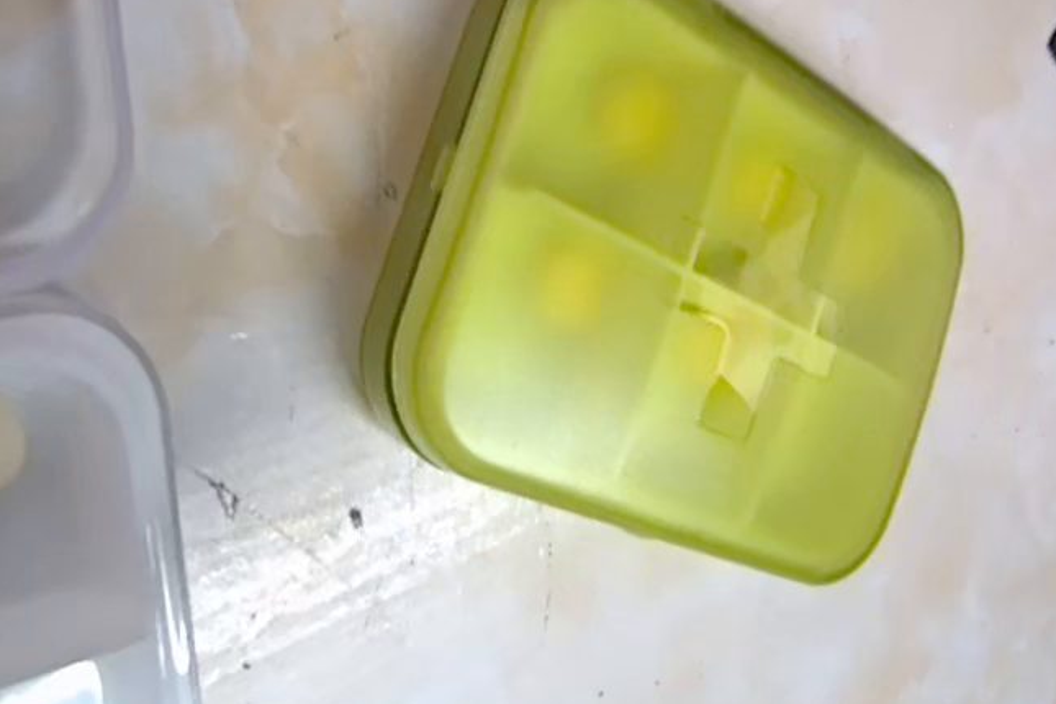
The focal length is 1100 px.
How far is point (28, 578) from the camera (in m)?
0.120
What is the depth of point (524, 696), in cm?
17.4
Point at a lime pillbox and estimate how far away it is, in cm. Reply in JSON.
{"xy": [660, 259], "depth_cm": 15.1}
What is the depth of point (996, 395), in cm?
23.7
